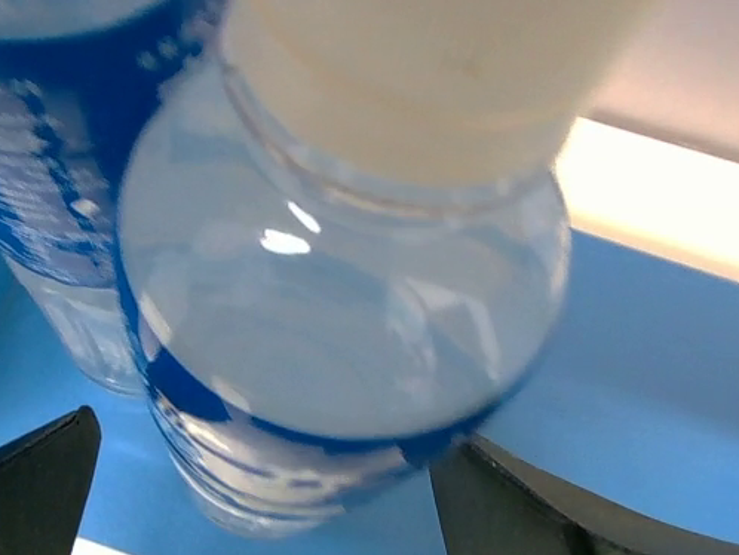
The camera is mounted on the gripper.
(1) How long is a straight line from the fingertips to the bottle located at [30, 95], in cm? A rough figure will do. Leave out the unit.
Solution: 9
